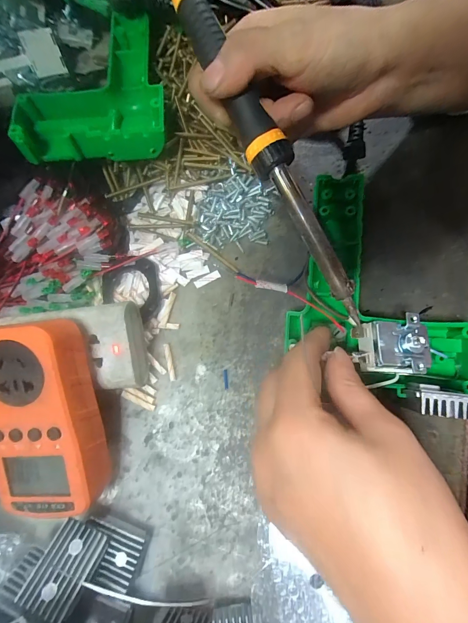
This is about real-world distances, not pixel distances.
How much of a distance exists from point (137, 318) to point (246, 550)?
0.583 ft

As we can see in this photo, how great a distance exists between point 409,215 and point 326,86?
0.404 ft

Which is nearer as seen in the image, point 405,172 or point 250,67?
point 250,67

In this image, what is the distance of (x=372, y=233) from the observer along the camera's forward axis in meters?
0.244

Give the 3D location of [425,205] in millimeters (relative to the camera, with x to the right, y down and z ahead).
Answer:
(152, -83, 247)

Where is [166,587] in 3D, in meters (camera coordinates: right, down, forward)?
(-0.046, 0.188, 0.207)

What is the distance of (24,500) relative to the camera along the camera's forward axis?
20.4cm

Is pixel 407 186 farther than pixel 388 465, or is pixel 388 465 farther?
pixel 407 186

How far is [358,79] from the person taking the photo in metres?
0.179

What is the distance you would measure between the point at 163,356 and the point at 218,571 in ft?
0.502

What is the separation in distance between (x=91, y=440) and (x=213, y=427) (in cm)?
8.3

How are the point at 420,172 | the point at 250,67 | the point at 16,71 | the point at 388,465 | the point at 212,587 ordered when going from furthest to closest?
the point at 16,71 > the point at 420,172 > the point at 212,587 > the point at 250,67 > the point at 388,465

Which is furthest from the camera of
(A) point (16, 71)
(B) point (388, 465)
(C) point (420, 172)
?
(A) point (16, 71)

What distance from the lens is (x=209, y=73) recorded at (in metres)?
0.166

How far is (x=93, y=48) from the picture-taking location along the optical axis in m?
0.345

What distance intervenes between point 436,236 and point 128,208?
0.257 metres

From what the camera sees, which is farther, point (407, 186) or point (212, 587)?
point (407, 186)

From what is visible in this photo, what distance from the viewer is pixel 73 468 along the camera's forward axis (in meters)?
0.195

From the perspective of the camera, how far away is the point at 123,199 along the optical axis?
284 millimetres

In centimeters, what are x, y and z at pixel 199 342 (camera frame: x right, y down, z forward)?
(-2.8, 2.5, 24.8)

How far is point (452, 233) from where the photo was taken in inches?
9.28

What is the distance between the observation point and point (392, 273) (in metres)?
0.236

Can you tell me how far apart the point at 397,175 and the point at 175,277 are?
0.200 metres
